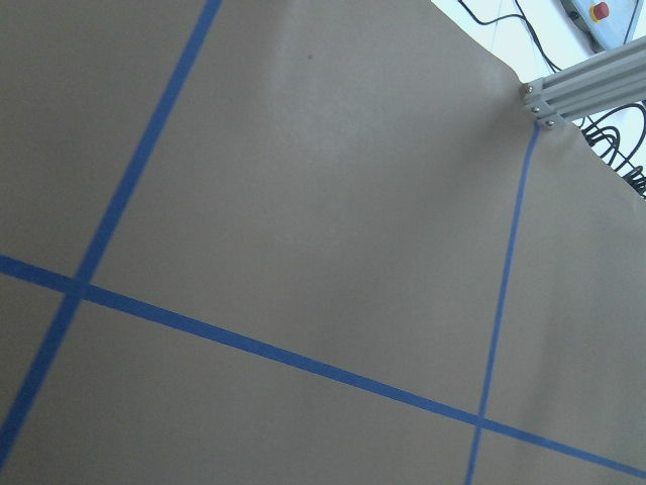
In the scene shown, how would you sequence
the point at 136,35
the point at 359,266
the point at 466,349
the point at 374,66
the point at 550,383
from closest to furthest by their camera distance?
the point at 136,35 → the point at 359,266 → the point at 374,66 → the point at 466,349 → the point at 550,383

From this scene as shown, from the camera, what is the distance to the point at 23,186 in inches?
11.11

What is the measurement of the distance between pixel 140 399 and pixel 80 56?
0.751 ft

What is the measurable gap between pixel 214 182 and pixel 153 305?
99mm

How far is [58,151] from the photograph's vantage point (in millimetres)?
294

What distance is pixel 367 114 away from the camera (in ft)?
1.431

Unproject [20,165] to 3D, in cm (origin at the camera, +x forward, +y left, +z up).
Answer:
(28.2, 18.3, 4.8)

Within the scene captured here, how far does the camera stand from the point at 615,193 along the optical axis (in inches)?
26.79

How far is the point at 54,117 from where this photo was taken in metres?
0.295

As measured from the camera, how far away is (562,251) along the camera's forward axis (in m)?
0.592

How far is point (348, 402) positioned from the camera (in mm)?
395

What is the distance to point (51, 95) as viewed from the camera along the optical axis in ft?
0.968

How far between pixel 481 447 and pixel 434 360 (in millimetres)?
113

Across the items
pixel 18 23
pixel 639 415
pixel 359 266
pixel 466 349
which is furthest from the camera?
pixel 639 415

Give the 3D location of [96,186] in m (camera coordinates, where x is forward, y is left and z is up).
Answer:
(0.304, 0.147, 0.038)

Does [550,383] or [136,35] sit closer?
[136,35]

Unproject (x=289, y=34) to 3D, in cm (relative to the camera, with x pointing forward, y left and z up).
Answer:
(39.7, 2.9, 17.8)

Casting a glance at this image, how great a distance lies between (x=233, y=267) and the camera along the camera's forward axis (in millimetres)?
350

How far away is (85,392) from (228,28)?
282mm

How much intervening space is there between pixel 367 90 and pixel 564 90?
0.829 ft

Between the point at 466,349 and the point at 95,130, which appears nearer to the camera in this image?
the point at 95,130

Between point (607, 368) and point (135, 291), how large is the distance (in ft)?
2.001

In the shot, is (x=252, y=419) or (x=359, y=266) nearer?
(x=252, y=419)
